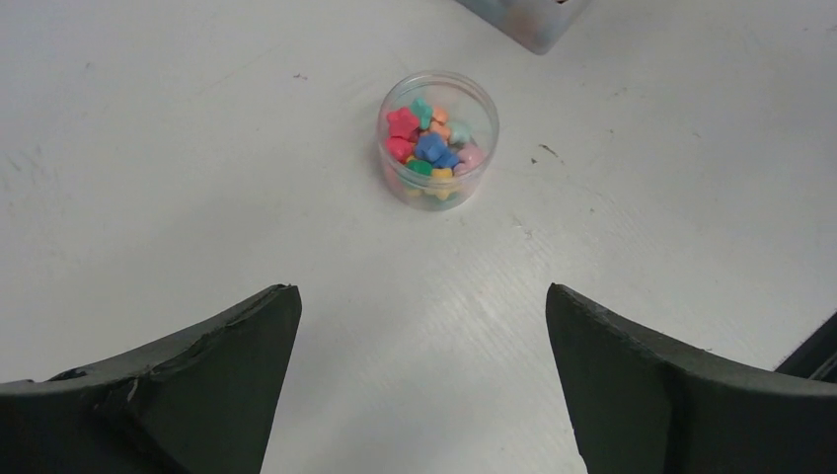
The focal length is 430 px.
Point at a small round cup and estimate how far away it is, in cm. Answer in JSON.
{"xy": [451, 93], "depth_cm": 30.9}
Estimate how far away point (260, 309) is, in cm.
11.5
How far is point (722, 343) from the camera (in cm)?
31.5
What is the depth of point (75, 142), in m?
0.341
